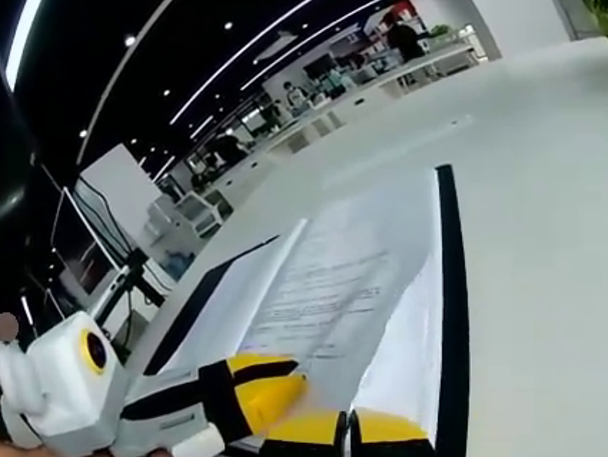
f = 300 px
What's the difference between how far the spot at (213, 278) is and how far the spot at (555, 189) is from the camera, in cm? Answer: about 35.6 cm
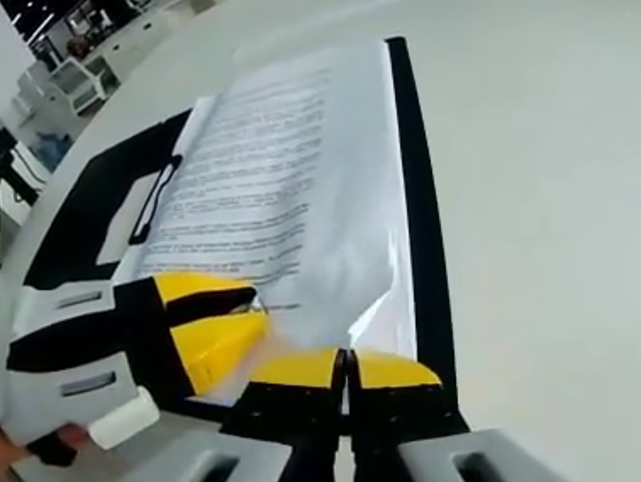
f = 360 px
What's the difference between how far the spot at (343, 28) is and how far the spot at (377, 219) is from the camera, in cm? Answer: about 19.3 cm
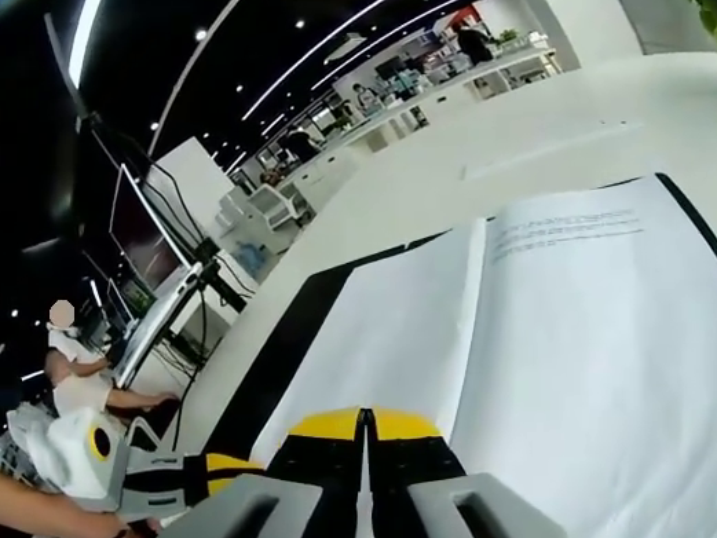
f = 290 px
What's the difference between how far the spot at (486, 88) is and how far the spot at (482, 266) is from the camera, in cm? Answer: about 300.0 cm
